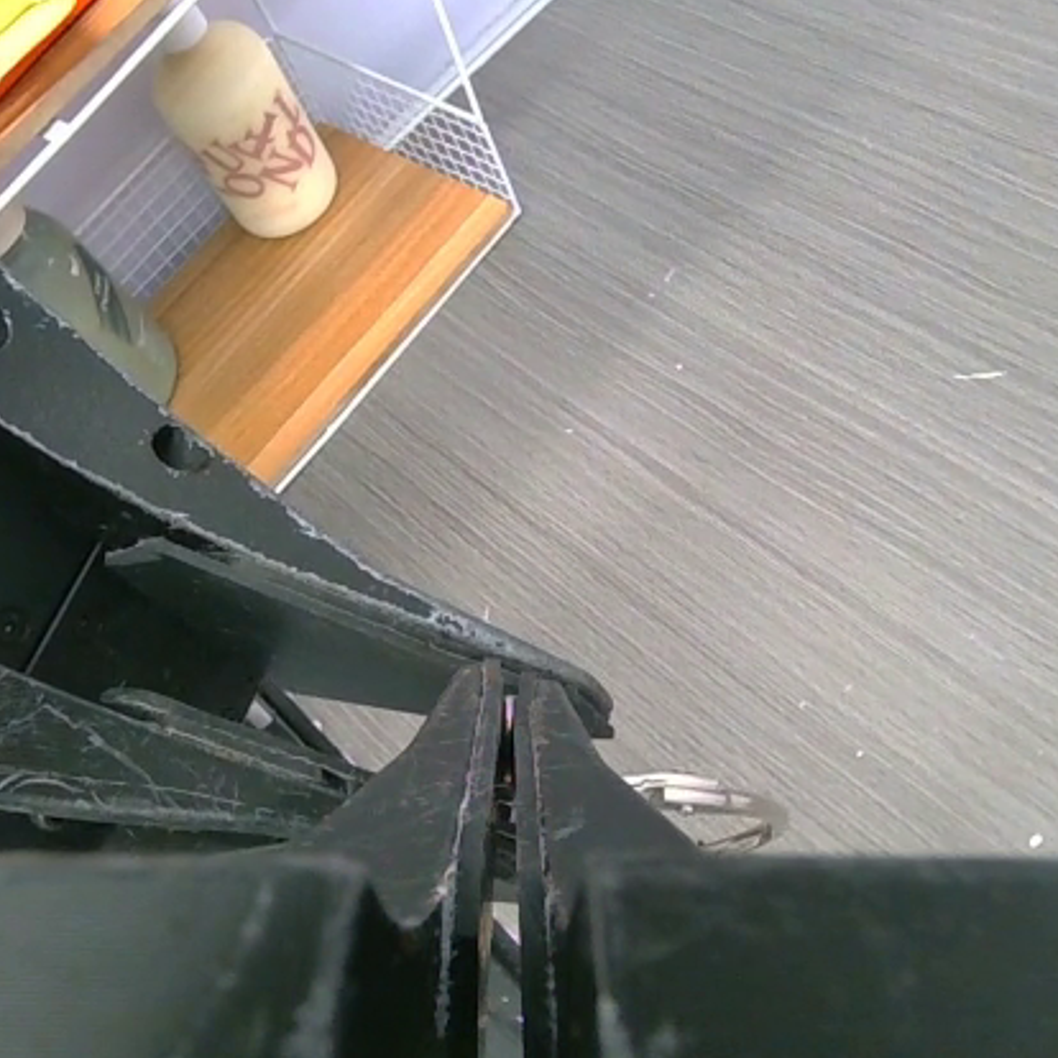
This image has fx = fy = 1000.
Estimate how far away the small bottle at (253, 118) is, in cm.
61.7
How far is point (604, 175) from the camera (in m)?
0.64
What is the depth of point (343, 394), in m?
0.61
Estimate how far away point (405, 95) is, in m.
0.69
